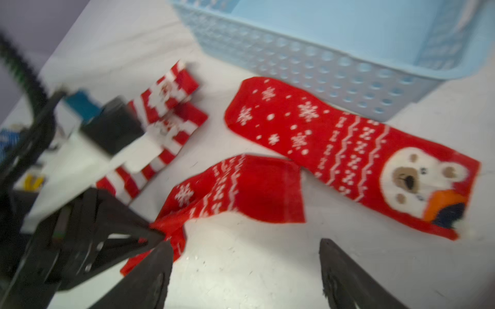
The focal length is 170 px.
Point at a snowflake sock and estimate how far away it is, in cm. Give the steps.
Location: (396, 172)
Endpoints: (335, 189), (363, 118)
Apparent size = √((363 - 335)² + (189 - 118)²) = 76 px
Real size ≈ 8.0 cm
Distance = focal length × real size / apparent size = 170 × 8.0 / 76 = 17.9 cm
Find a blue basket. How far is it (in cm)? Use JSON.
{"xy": [377, 58], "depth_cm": 12.9}
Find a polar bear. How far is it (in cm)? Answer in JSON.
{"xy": [415, 176], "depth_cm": 16.3}
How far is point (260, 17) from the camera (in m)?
0.281
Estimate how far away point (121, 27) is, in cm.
37.3
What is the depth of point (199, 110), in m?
0.244
